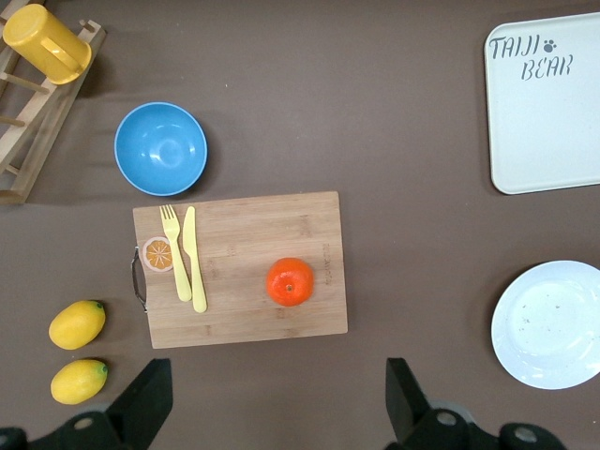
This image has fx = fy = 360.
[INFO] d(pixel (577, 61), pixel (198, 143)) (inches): 24.1
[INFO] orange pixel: (291, 281)
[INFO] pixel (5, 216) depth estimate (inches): 22.9
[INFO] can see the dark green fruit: No.
